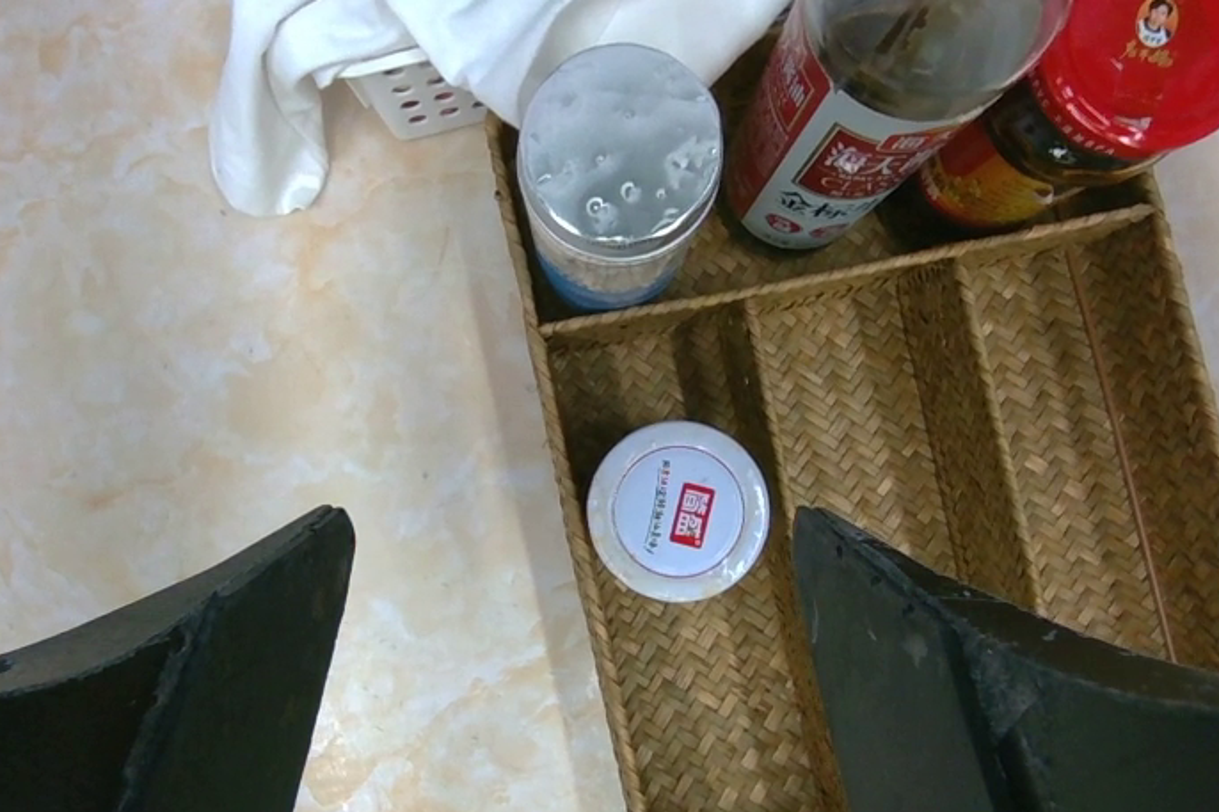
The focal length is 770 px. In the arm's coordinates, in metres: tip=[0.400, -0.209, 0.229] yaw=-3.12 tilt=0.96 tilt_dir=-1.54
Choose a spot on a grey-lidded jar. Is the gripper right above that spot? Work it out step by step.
Grey-lidded jar: pixel (621, 134)
Spot straight below the gripper: (575, 513)
Error right in the image ≈ 0.013 m
Error up in the image ≈ 0.105 m
Image right, in the arm's axes = (cos(yaw), sin(yaw)) = (cos(-3.12), sin(-3.12)) = (-1.000, -0.022)
Image up, in the arm's axes = (-sin(yaw), cos(yaw)) = (0.022, -1.000)
Move = error right · image right + error up · image up = 0.013 · (-1.000, -0.022) + 0.105 · (0.022, -1.000) = (-0.011, -0.105) m
Target = tip + move = (0.400, -0.209) + (-0.011, -0.105) = (0.389, -0.314) m
Distance to move = √((-0.011)² + (-0.105)²) = 0.106 m
Lined up (within 0.02 m)? 0.106 ≥ 0.02, so no
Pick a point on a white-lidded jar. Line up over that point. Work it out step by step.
White-lidded jar: pixel (679, 498)
Spot straight below the gripper: (575, 513)
Error right in the image ≈ 0.035 m
Error up in the image ≈ 0.005 m
Image right, in the arm's axes = (cos(yaw), sin(yaw)) = (cos(-3.12), sin(-3.12)) = (-1.000, -0.022)
Image up, in the arm's axes = (-sin(yaw), cos(yaw)) = (0.022, -1.000)
Move = error right · image right + error up · image up = 0.035 · (-1.000, -0.022) + 0.005 · (0.022, -1.000) = (-0.035, -0.006) m
Target = tip + move = (0.400, -0.209) + (-0.035, -0.006) = (0.365, -0.215) m
Distance to move = √((-0.035)² + (-0.006)²) = 0.036 m
Already lined up (within 0.02 m)? 0.036 ≥ 0.02, so no
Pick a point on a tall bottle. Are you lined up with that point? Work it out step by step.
Tall bottle: pixel (887, 70)
Spot straight below the gripper: (575, 513)
Error right in the image ≈ 0.081 m
Error up in the image ≈ 0.115 m
Image right, in the arm's axes = (cos(yaw), sin(yaw)) = (cos(-3.12), sin(-3.12)) = (-1.000, -0.022)
Image up, in the arm's axes = (-sin(yaw), cos(yaw)) = (0.022, -1.000)
Move = error right · image right + error up · image up = 0.081 · (-1.000, -0.022) + 0.115 · (0.022, -1.000) = (-0.078, -0.117) m
Target = tip + move = (0.400, -0.209) + (-0.078, -0.117) = (0.322, -0.326) m
Distance to move = √((-0.078)² + (-0.117)²) = 0.141 m
Lined up (within 0.02 m)? 0.141 ≥ 0.02, so no
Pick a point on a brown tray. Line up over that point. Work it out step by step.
Brown tray: pixel (956, 386)
Spot straight below the gripper: (575, 513)
Error right in the image ≈ 0.159 m
Error up in the image ≈ 0.053 m
Image right, in the arm's axes = (cos(yaw), sin(yaw)) = (cos(-3.12), sin(-3.12)) = (-1.000, -0.022)
Image up, in the arm's axes = (-sin(yaw), cos(yaw)) = (0.022, -1.000)
Move = error right · image right + error up · image up = 0.159 · (-1.000, -0.022) + 0.053 · (0.022, -1.000) = (-0.158, -0.056) m
Target = tip + move = (0.400, -0.209) + (-0.158, -0.056) = (0.242, -0.265) m
Distance to move = √((-0.158)² + (-0.056)²) = 0.168 m
Already lined up (within 0.02 m)? 0.168 ≥ 0.02, so no
